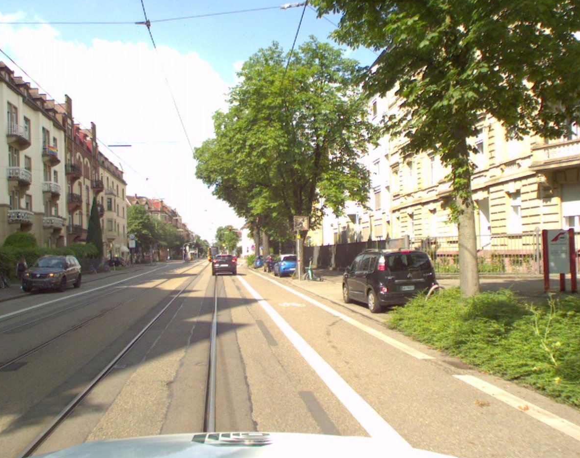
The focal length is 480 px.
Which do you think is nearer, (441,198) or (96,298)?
(96,298)

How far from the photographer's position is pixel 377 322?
11249mm

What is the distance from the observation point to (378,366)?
22.1ft

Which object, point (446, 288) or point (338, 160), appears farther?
point (338, 160)

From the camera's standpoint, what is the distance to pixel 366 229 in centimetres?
4889

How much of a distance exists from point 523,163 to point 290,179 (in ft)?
36.6

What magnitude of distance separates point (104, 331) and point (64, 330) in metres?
0.95

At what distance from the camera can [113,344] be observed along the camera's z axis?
26.0ft

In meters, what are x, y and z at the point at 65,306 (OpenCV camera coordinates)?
(-7.30, 2.47, 14.42)

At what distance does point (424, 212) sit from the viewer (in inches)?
1385

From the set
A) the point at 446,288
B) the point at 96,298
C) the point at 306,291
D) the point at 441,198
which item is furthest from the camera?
the point at 441,198

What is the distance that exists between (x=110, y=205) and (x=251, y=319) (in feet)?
217

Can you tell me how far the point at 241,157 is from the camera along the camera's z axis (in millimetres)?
25116

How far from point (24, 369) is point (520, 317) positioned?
23.2 ft

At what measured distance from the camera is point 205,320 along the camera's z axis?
36.2 feet

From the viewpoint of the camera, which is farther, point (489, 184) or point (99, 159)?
point (99, 159)

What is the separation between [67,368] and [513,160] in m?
24.1

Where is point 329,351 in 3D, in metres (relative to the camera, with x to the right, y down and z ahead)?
(0.58, 1.95, 7.73)

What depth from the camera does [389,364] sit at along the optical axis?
22.4 feet

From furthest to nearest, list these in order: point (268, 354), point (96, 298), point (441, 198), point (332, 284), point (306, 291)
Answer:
point (441, 198) > point (332, 284) > point (306, 291) > point (96, 298) > point (268, 354)

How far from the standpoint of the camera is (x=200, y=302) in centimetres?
1490

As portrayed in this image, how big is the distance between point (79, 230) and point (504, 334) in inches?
2250

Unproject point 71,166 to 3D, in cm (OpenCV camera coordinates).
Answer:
(-2541, -714, 5243)
